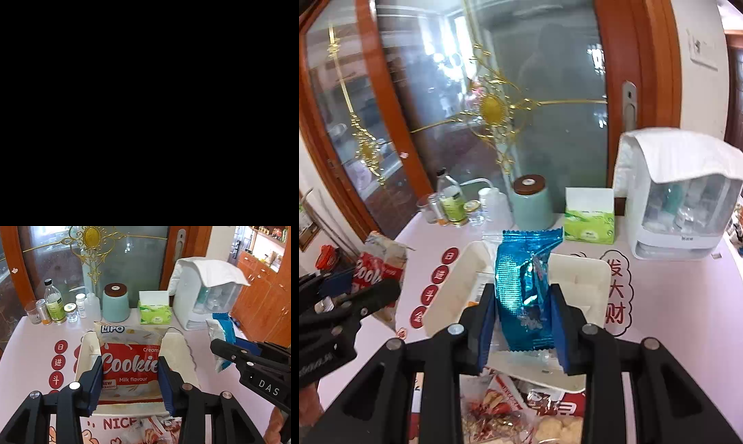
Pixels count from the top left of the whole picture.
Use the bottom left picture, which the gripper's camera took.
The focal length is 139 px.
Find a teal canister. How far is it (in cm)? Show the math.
Position in the image: (116, 303)
Endpoints: (102, 303), (129, 302)
Size in pixels = sqrt((129 - 102)^2 + (303 - 302)^2) = 27 px
Real size: about 10.2 cm
Depth = focal length * real size / size in pixels = 139 * 10.2 / 27 = 52.5 cm
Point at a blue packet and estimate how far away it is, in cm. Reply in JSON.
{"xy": [222, 334], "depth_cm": 13.7}
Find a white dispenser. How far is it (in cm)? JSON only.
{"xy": [204, 292], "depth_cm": 42.9}
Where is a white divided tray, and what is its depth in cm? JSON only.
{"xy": [179, 352], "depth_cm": 42.4}
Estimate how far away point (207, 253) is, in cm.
47.8
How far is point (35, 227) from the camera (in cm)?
33.1
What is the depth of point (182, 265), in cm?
46.2
